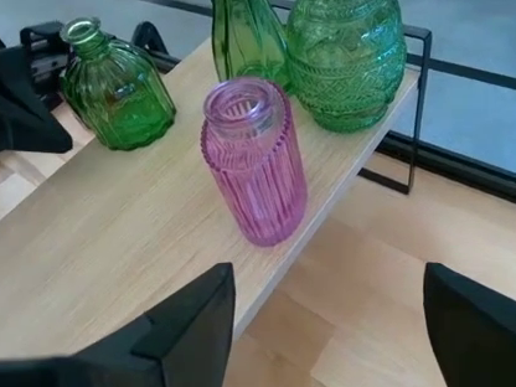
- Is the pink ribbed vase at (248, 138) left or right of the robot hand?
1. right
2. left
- 2
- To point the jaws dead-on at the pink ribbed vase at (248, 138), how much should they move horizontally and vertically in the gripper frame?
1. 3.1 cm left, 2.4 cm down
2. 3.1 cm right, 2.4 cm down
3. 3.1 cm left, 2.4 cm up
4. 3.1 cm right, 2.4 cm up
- 3
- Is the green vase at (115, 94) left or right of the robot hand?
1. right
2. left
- 2
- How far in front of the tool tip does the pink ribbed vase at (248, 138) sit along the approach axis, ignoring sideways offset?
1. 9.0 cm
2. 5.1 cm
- 1
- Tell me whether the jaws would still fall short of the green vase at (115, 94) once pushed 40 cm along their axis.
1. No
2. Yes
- 1
